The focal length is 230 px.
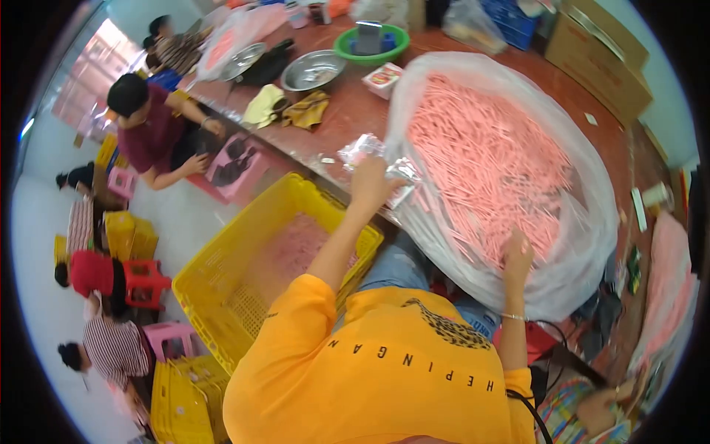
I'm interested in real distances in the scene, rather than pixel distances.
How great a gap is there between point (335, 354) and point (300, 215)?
2.350ft

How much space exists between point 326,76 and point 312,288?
2.097ft

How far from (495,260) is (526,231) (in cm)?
10.8

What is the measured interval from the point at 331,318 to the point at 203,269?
509 mm

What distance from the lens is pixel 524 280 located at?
0.34 meters

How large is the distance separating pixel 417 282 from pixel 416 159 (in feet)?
1.04

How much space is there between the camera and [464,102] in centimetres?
42.6

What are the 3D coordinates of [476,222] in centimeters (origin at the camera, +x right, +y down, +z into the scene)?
(24.8, -0.1, 44.0)

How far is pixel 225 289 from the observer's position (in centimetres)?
77.4

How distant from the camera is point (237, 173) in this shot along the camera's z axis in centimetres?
87.1

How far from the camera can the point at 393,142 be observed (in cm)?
50.4

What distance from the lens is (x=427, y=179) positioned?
0.48m

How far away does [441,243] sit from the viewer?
449 mm

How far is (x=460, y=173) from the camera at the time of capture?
46.4 centimetres

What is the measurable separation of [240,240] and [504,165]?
33.55 inches

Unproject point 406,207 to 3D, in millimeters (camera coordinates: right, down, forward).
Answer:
(100, -34, 481)

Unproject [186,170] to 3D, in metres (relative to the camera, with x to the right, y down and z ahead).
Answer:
(-0.837, -0.252, 0.835)

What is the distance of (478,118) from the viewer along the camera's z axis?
430 millimetres
